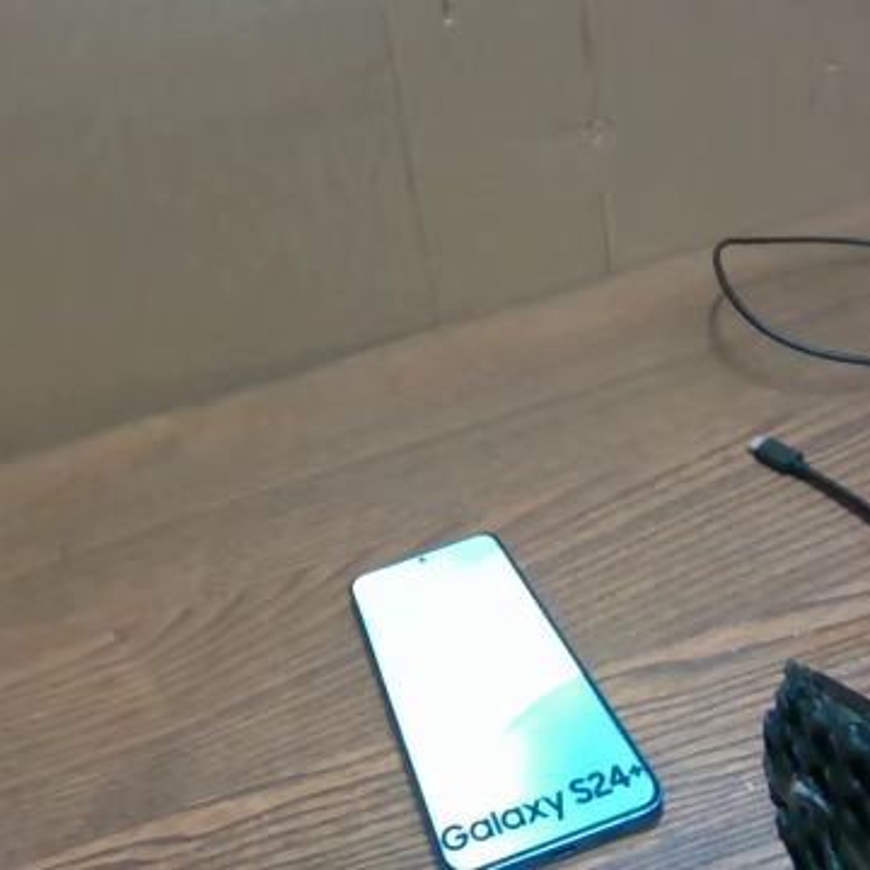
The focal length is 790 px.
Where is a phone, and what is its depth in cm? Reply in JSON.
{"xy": [535, 784], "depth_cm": 26.1}
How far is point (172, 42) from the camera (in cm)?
52.5
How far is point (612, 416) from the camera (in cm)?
46.0
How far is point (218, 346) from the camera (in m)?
0.627
